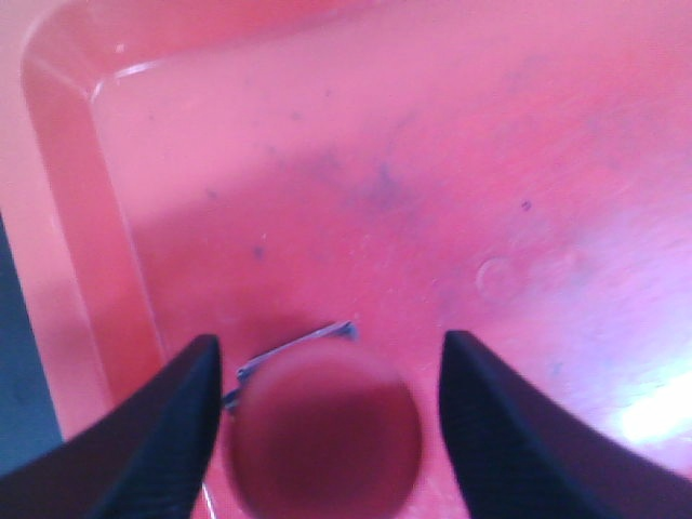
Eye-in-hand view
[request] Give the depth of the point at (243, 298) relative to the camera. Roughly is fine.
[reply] Approximately 18cm.
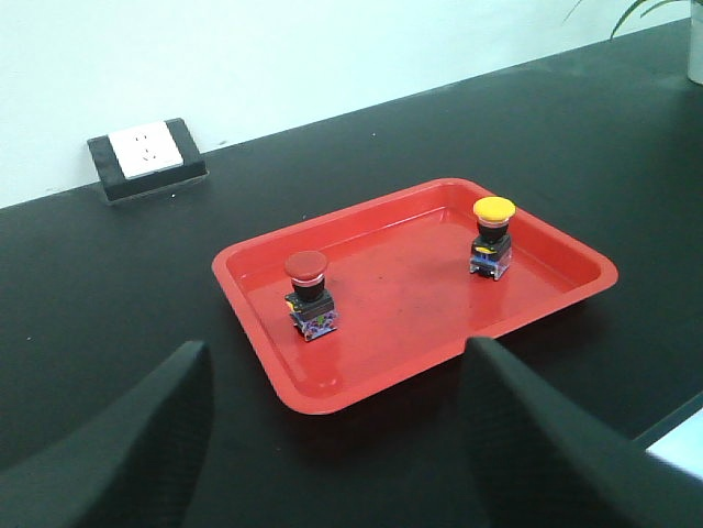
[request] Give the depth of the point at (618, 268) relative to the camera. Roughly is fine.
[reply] Approximately 55cm.
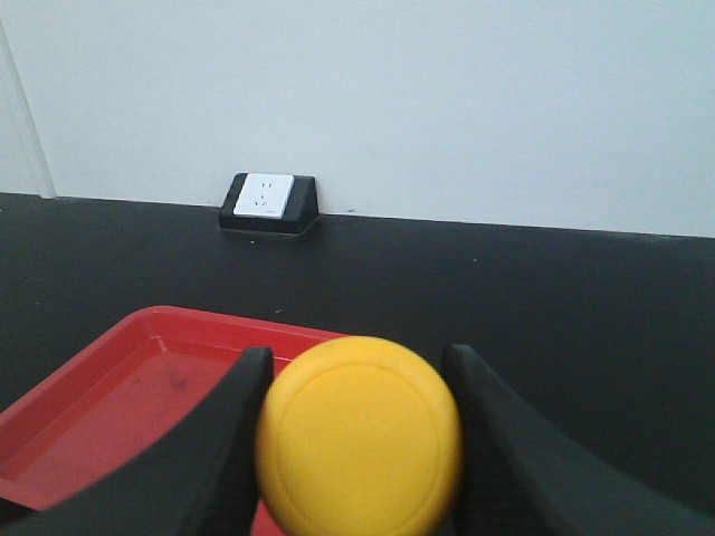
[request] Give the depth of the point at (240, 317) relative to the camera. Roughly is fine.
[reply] Approximately 62cm.
